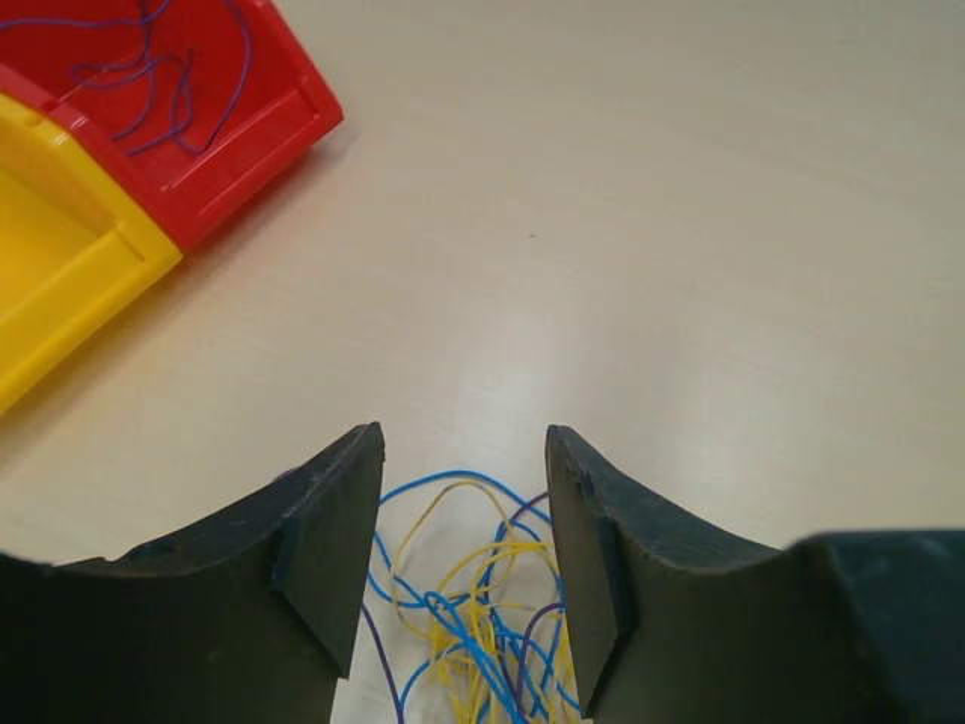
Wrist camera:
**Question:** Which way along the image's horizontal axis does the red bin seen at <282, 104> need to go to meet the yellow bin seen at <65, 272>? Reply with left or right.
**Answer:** left

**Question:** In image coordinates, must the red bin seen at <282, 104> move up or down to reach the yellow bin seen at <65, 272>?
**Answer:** down

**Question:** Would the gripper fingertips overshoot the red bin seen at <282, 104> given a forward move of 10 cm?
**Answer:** No.

